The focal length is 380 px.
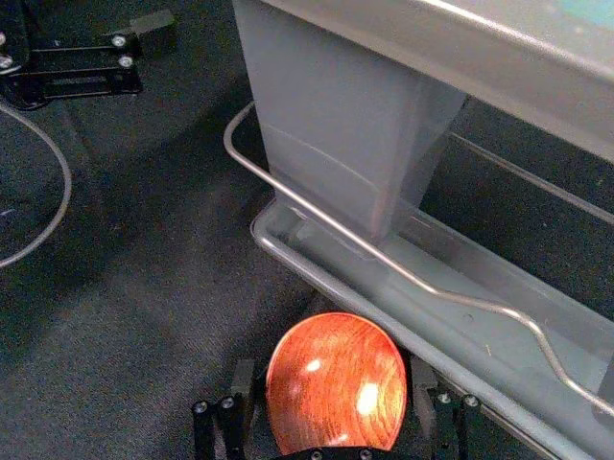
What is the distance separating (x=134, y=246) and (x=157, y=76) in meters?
0.142

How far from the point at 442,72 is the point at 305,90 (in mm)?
49

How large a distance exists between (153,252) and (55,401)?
8.7 cm

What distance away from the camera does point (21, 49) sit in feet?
0.471

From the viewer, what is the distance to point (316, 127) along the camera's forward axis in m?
0.117

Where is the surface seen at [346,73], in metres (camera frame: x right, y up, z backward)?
(0.010, 0.038, -0.091)

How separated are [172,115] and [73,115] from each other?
71 mm

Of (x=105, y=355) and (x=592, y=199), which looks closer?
(x=105, y=355)

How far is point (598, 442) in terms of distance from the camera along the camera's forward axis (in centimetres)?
16.1

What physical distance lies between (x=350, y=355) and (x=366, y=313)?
0.078ft

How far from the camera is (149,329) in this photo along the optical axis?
0.200m

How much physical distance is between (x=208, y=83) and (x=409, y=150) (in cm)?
22.0

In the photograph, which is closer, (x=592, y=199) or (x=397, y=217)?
(x=397, y=217)

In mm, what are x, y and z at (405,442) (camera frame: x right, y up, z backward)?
(46, -97, -172)

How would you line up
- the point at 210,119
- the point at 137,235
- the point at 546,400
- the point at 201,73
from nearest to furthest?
1. the point at 546,400
2. the point at 137,235
3. the point at 210,119
4. the point at 201,73

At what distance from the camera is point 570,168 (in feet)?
0.776

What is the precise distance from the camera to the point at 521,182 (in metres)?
0.232

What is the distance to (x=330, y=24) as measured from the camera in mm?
73

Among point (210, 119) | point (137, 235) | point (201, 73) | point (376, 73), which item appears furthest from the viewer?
point (201, 73)

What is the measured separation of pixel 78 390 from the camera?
0.617 ft

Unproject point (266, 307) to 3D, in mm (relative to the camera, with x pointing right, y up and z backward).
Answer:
(-21, -41, -203)

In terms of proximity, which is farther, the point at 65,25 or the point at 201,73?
the point at 65,25

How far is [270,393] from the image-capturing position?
168 mm
